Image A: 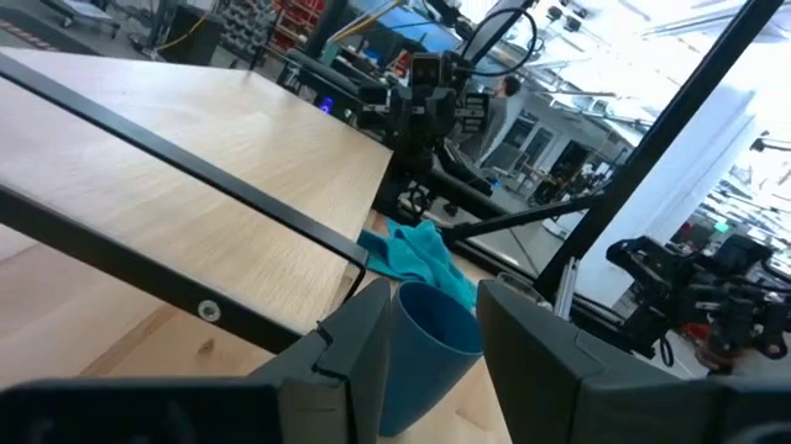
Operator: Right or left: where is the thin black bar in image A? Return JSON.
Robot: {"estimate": "left"}
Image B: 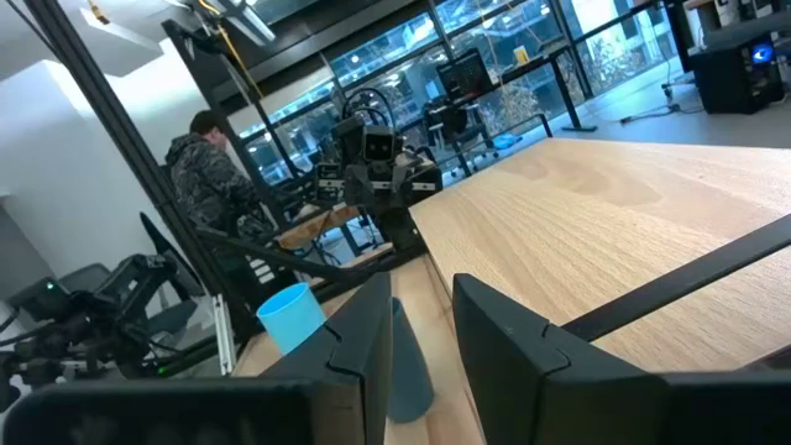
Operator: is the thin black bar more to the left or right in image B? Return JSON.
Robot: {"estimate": "right"}
